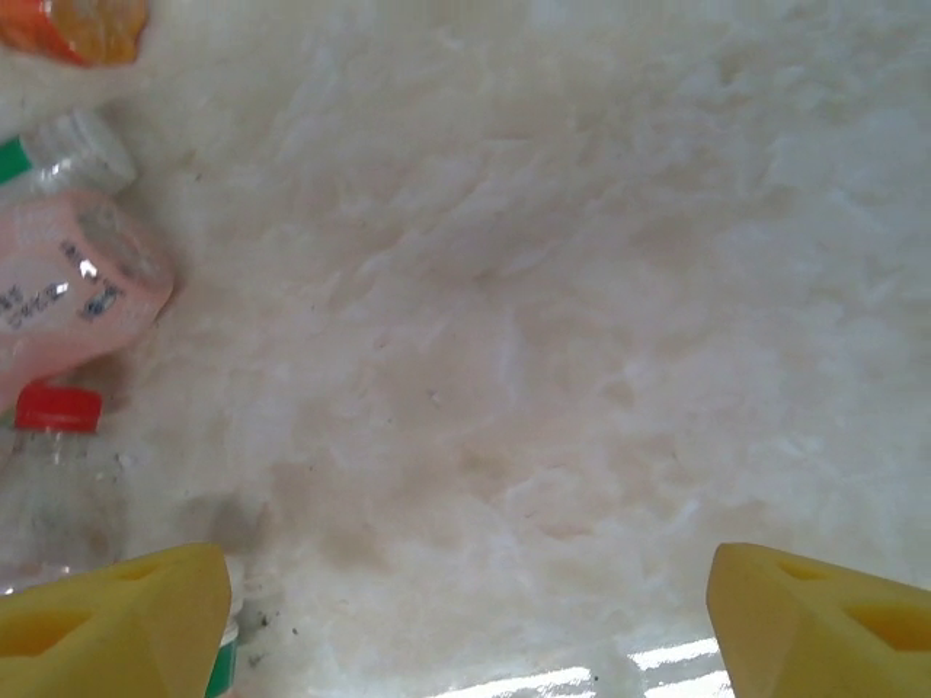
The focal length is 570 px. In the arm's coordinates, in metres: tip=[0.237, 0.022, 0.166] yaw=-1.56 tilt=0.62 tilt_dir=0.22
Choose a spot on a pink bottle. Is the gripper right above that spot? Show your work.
Pink bottle: at (85, 279)
Where the gripper would land: (519, 493)
Gap right in the picture ≈ -0.167 m
Gap up in the picture ≈ 0.086 m
Picture right, in the arm's axes = (cos(yaw), sin(yaw)) = (cos(-1.56), sin(-1.56)) = (0.011, -1.000)
Picture up, in the arm's axes = (-sin(yaw), cos(yaw)) = (1.000, 0.011)
Move = gap right · picture right + gap up · picture up = -0.167 · (0.011, -1.000) + 0.086 · (1.000, 0.011) = (0.084, 0.168) m
Goal = tip + move = (0.237, 0.022) + (0.084, 0.168) = (0.321, 0.190) m
Distance to move = √(0.084² + 0.168²) = 0.188 m
Lined up (within 0.02 m)? 0.188 ≥ 0.02, so no
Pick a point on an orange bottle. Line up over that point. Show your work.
Orange bottle: at (82, 32)
Where the gripper would land: (519, 493)
Gap right in the picture ≈ -0.202 m
Gap up in the picture ≈ 0.214 m
Picture right, in the arm's axes = (cos(yaw), sin(yaw)) = (cos(-1.56), sin(-1.56)) = (0.011, -1.000)
Picture up, in the arm's axes = (-sin(yaw), cos(yaw)) = (1.000, 0.011)
Move = gap right · picture right + gap up · picture up = -0.202 · (0.011, -1.000) + 0.214 · (1.000, 0.011) = (0.212, 0.204) m
Goal = tip + move = (0.237, 0.022) + (0.212, 0.204) = (0.449, 0.226) m
Distance to move = √(0.212² + 0.204²) = 0.294 m
Lined up before moving (within 0.02 m)? 0.294 ≥ 0.02, so no
